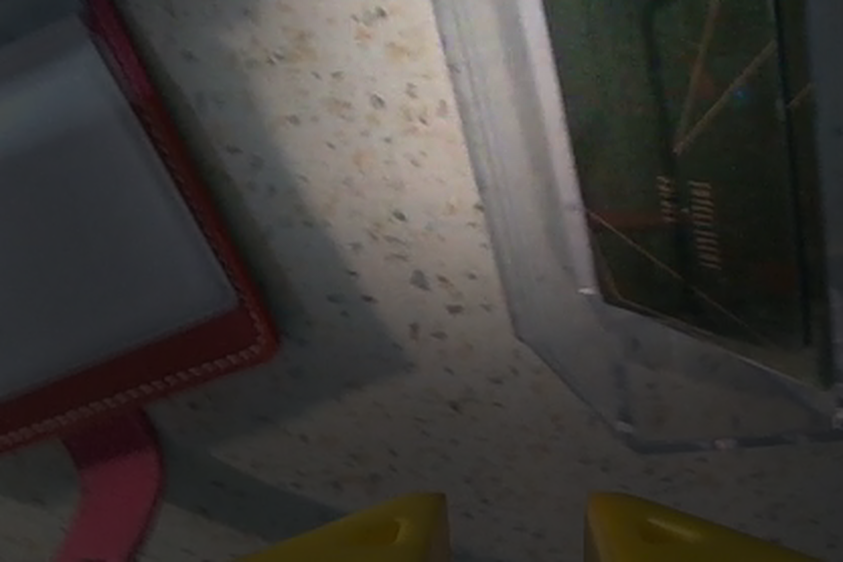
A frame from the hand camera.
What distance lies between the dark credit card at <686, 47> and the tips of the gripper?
Approx. 68 mm.
